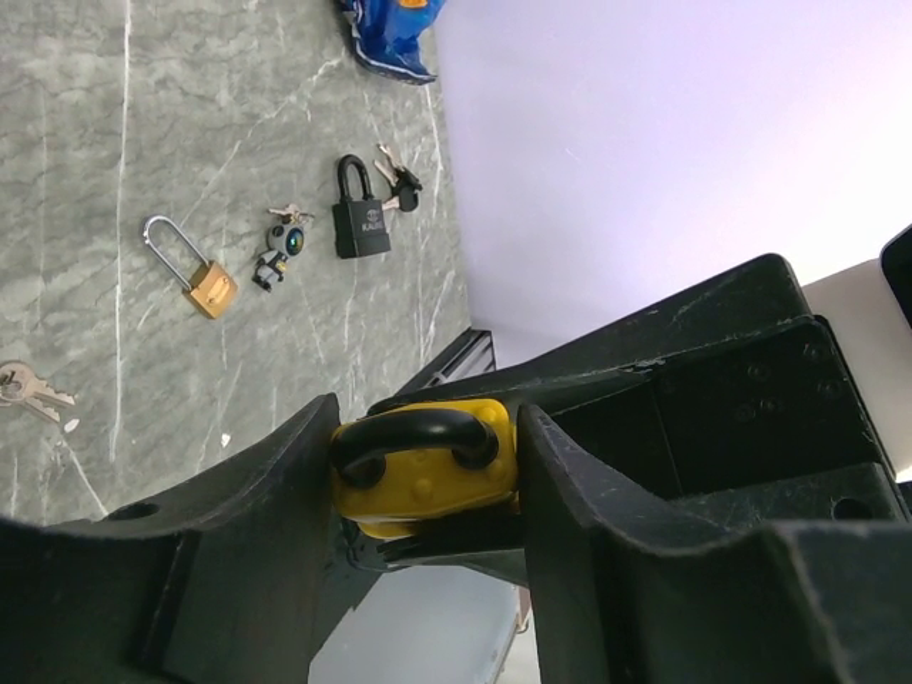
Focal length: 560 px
Comparing how far the black padlock located at x=362, y=235 and the small long-shackled padlock located at x=210, y=288 are from the camera, the nearer is the small long-shackled padlock.
In the real world, the longest dimension of the black padlock located at x=362, y=235 is about 4 inches.
